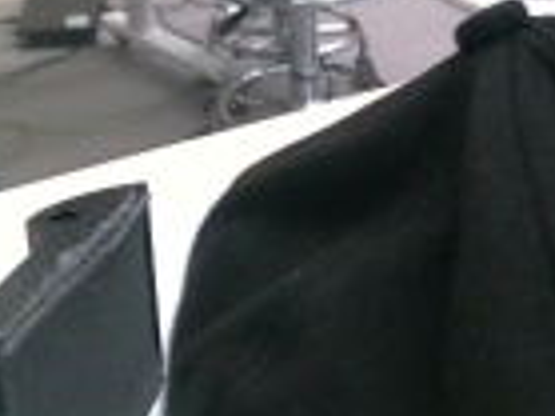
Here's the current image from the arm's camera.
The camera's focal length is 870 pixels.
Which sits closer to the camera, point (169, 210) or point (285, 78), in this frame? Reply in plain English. In this photo, of point (169, 210) and point (285, 78), the one closer to the camera is point (169, 210).
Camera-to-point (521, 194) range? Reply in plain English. From the viewpoint of this photo, point (521, 194) is 0.170 meters away.
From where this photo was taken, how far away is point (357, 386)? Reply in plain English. The scene depth at point (357, 386) is 0.172 meters.
